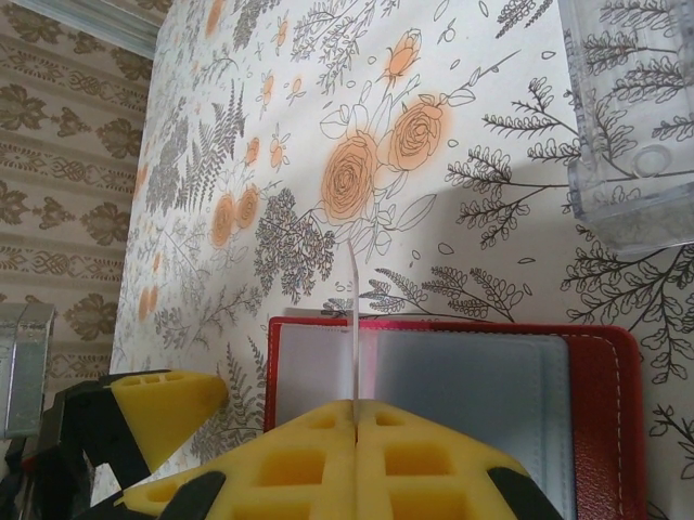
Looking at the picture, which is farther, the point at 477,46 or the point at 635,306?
the point at 477,46

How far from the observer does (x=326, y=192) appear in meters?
0.204

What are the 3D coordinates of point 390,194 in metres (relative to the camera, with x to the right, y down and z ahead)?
(0.016, -0.026, 0.167)

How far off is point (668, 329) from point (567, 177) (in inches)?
1.72

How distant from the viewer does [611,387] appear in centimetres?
9.2

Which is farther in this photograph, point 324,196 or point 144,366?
point 144,366

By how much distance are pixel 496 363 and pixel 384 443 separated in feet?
0.172

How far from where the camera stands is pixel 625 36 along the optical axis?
104 millimetres

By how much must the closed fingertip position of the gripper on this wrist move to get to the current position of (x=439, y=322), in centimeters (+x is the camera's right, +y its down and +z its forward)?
(2.7, -1.6, 4.2)

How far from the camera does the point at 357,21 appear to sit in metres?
0.205

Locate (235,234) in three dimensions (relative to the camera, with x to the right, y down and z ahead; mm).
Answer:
(-77, -17, 284)

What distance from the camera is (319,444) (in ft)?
0.233

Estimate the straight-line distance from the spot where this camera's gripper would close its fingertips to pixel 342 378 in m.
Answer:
0.069

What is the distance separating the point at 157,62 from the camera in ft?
2.028

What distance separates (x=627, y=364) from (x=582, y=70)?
7.6 cm

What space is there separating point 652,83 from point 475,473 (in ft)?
0.318

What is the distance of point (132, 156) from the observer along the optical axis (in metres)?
0.678

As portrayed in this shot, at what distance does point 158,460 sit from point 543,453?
0.725 ft

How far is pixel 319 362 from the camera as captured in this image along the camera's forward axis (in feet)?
0.571

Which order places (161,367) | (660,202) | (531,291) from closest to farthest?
(660,202), (531,291), (161,367)

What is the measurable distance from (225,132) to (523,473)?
327mm

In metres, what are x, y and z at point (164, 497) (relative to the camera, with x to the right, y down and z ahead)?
(-0.065, 0.083, 0.145)

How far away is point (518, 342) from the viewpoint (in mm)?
108

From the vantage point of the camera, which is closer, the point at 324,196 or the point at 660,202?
the point at 660,202

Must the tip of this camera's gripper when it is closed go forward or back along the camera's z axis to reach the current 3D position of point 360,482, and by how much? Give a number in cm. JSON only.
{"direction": "back", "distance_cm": 3.3}

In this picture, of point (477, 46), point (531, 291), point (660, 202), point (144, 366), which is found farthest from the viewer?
point (144, 366)

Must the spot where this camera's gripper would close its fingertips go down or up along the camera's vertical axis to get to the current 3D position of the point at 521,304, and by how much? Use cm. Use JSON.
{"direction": "up", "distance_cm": 2.3}
